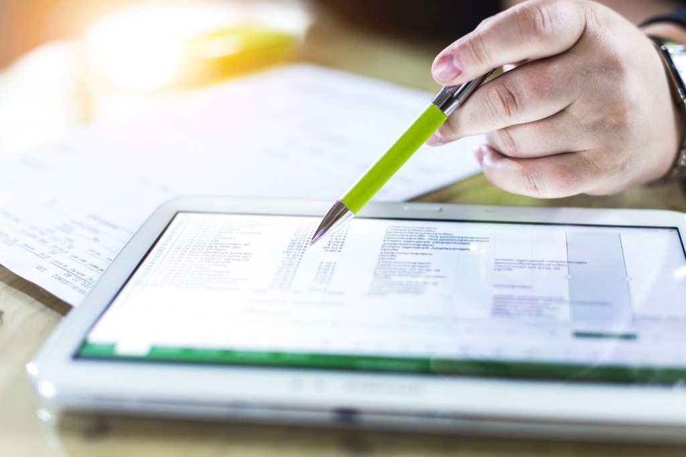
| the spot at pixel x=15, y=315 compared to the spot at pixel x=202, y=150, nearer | the spot at pixel x=15, y=315 |
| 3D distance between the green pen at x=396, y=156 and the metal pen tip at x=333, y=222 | 1.6 inches |
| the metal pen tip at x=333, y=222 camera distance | 14.6 inches |
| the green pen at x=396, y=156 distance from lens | 15.0 inches |
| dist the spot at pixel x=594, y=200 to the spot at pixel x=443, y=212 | 3.4 inches |
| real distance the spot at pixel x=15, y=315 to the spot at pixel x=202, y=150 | 6.5 inches |
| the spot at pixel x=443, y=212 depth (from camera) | 15.2 inches |
